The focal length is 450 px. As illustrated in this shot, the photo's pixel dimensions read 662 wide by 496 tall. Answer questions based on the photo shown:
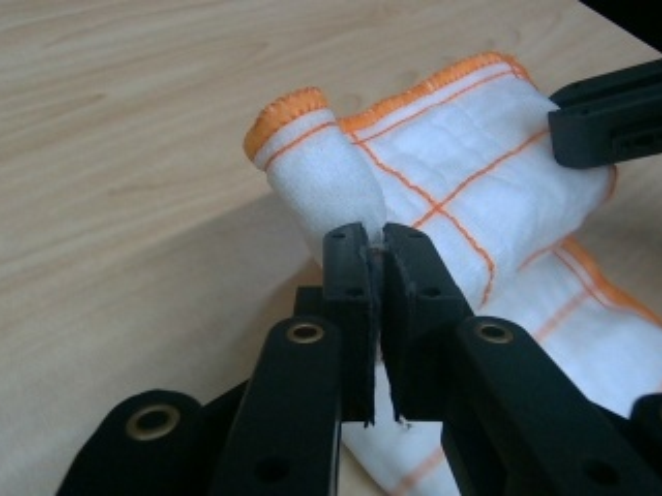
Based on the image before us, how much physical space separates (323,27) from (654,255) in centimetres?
22.9

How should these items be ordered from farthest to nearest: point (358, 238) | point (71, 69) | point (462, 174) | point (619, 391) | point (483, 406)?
point (71, 69) → point (619, 391) → point (462, 174) → point (358, 238) → point (483, 406)

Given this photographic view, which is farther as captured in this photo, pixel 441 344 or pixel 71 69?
pixel 71 69

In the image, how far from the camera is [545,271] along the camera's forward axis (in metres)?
0.19

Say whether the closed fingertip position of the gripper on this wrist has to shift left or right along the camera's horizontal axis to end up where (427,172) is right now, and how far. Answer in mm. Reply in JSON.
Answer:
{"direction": "right", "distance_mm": 19}

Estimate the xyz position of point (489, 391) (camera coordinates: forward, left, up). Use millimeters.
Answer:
(58, -21, -19)

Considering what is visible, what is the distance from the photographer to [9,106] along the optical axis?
202 millimetres

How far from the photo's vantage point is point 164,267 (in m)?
0.17

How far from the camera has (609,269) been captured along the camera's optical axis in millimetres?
213

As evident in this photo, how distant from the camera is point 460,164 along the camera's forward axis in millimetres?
141

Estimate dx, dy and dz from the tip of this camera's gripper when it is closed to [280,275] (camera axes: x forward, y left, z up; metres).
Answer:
(0.065, 0.030, -0.003)

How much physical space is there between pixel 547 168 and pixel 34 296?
0.18 m

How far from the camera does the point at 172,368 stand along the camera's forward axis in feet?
0.49

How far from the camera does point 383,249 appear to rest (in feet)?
0.31

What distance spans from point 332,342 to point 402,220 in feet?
0.19

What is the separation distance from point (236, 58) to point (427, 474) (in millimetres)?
226

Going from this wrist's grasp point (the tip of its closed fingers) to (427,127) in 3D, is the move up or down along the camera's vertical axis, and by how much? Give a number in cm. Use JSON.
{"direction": "up", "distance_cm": 4.7}

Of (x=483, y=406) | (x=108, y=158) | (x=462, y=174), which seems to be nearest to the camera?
(x=483, y=406)

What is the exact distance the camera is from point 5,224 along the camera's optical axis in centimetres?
16.9

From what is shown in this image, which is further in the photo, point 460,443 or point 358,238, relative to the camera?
point 358,238

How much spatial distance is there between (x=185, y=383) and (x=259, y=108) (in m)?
0.14

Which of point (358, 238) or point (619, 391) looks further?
point (619, 391)

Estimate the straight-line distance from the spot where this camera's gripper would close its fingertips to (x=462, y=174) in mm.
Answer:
49

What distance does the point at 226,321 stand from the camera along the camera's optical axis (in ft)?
0.54

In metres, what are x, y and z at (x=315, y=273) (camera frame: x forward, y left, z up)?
(0.181, 0.006, -0.010)

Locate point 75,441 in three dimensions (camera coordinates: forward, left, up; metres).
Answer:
(0.134, 0.077, -0.058)

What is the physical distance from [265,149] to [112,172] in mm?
120
